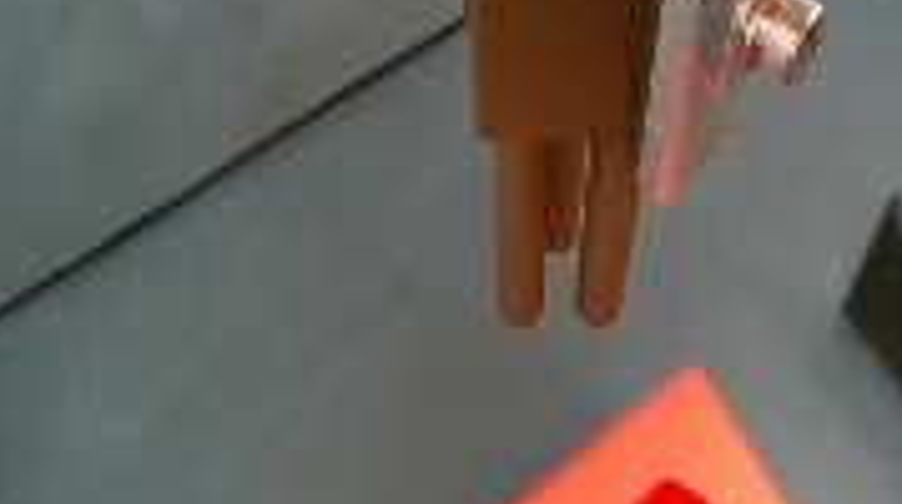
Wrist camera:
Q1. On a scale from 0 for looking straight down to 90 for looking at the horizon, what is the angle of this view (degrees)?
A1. 33

